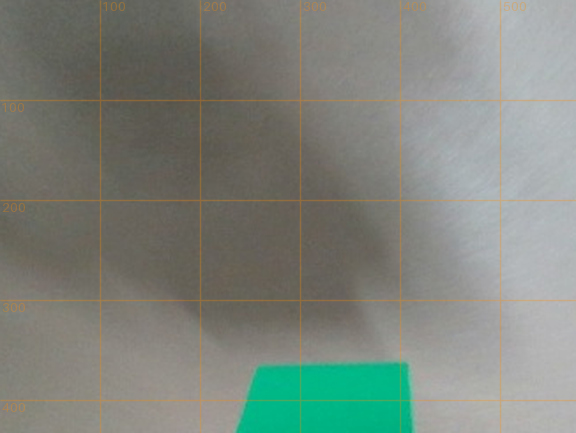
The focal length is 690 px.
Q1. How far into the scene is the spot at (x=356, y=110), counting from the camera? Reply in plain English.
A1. It's roughly 198 millimetres from the lens.

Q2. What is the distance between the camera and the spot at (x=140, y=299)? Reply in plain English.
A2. 221 millimetres or so.

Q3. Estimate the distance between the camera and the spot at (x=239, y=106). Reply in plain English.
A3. Looks like 202 millimetres.

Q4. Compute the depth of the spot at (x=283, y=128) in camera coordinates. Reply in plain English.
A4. Roughly 202 millimetres from the viewpoint.

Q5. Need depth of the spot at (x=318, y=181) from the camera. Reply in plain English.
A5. Around 204 millimetres.

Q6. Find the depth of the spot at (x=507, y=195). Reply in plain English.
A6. The spot at (x=507, y=195) sits about 199 millimetres away.

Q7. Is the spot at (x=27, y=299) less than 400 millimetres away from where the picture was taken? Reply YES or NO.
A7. YES

